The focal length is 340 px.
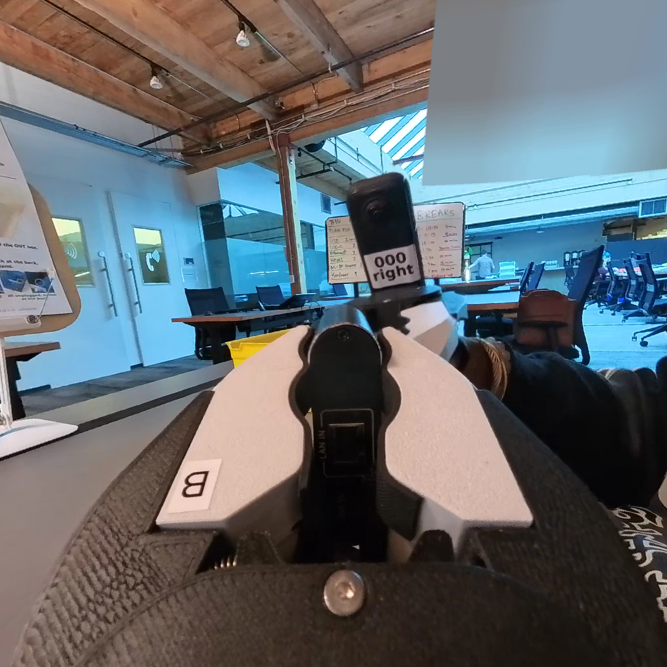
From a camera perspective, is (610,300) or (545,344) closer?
(545,344)

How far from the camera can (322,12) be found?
3468mm

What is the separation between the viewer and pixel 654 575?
16.6 centimetres

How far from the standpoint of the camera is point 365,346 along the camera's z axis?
0.100 metres

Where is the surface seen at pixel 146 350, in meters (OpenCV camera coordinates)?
(-2.669, 0.282, 5.078)

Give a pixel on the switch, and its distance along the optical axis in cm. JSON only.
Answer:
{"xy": [344, 399], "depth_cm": 10.2}

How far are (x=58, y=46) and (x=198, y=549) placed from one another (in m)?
5.388

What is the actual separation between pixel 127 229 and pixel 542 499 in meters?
5.840

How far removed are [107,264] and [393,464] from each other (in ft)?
18.175

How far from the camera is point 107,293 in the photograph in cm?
466.3

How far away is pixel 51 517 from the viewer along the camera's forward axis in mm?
286

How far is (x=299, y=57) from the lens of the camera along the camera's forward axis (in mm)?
4085

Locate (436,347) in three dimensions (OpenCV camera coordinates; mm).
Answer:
(48, 7, 155)

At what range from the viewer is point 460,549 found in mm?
60

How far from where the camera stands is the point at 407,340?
11.4cm

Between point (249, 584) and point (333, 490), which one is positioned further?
point (333, 490)

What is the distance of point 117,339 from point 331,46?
166.51 inches
